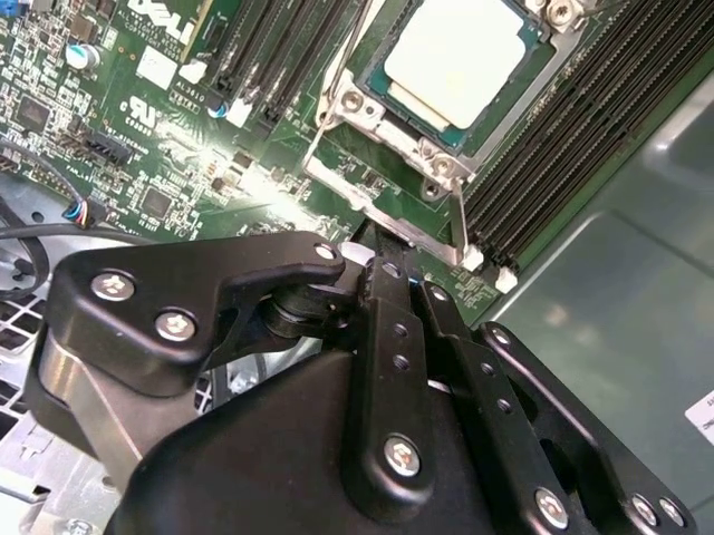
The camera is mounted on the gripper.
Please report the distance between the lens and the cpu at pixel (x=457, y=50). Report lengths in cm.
approx. 16.7 cm
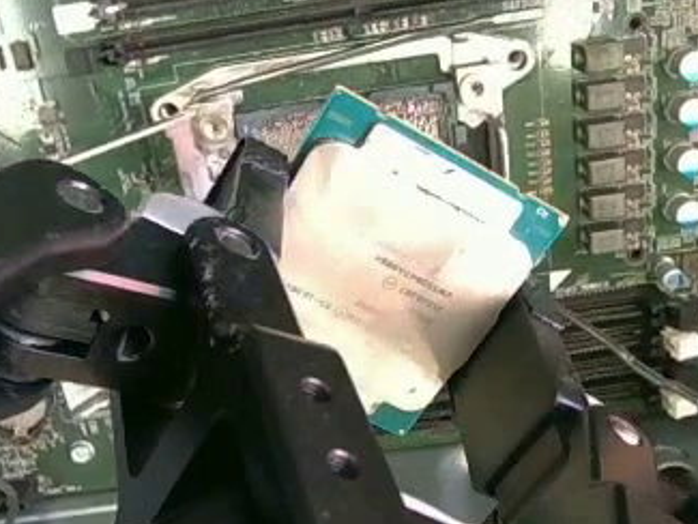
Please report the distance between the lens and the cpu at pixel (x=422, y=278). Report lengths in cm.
approx. 14.7 cm
